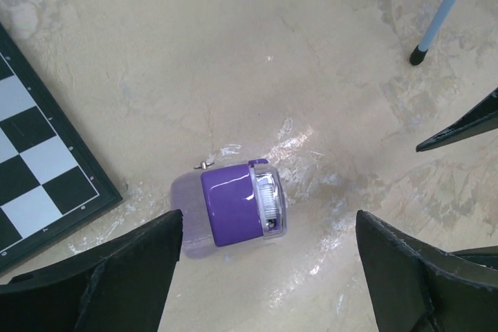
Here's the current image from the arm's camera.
1. Lateral shift needed to align the end effector with the purple bottle? Tell me briefly.
2.0 cm to the left, more or less.
2. Would a move to the left bring the gripper in line with the checkerboard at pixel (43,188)?
Yes.
3. How much more forward travel do the fingers need to be level with the checkerboard? Tell me briefly.
The checkerboard: 9.2 cm.
4. Along the gripper's pointing direction, how far is the fingertip plane from the purple bottle? Tell me briefly.
Roughly 0.6 cm ahead of the tips.
